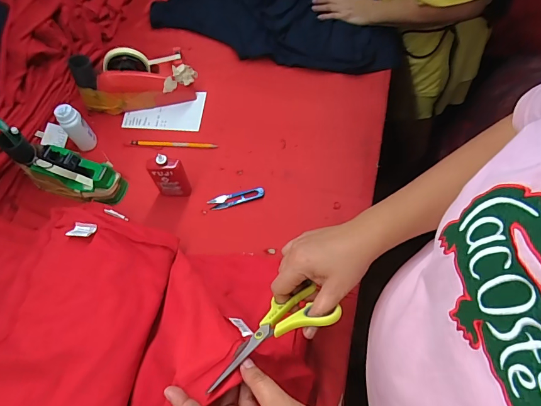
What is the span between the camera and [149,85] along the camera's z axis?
0.710 metres

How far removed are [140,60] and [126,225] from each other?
0.353 metres

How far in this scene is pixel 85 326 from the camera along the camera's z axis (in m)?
0.462

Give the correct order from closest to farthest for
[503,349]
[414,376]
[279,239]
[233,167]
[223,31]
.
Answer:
[503,349], [414,376], [279,239], [233,167], [223,31]

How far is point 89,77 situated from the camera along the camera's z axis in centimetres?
68.2

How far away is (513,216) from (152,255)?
45.8cm

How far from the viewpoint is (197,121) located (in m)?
0.738

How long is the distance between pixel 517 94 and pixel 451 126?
0.751 ft

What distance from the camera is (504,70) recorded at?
1164 mm

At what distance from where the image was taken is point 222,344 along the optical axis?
406 mm

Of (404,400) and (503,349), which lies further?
(404,400)

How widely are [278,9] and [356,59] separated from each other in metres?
0.253

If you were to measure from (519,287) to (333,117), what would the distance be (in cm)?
57.7

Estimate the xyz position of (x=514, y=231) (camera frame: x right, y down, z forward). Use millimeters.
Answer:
(160, 19, 235)

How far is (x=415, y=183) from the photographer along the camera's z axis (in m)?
0.437

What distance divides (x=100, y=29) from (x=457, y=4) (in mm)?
780

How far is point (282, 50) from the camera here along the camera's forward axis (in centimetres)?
82.0

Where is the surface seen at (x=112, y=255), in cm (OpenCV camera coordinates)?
(-23.3, 7.6, 51.2)

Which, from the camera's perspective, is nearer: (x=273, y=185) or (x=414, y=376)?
(x=414, y=376)

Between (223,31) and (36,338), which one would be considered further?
(223,31)

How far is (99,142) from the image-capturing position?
0.711 m

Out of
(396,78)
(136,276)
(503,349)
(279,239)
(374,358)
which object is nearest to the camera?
(503,349)

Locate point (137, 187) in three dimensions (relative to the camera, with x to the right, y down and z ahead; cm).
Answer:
(-26.4, -3.2, 69.0)
